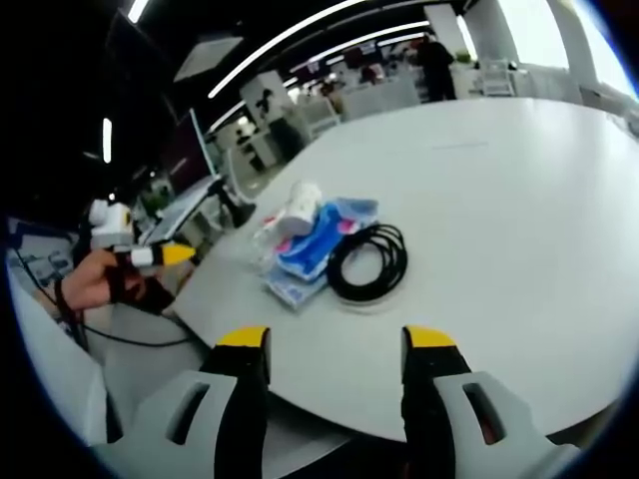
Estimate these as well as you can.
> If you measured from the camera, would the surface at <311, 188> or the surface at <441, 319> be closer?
surface at <441, 319>
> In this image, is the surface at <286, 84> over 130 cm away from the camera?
yes
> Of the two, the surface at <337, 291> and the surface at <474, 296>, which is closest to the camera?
surface at <474, 296>
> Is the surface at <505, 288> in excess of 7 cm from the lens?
yes
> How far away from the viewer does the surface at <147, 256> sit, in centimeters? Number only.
20.6
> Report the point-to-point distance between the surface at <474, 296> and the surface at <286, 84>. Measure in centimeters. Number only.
414.7
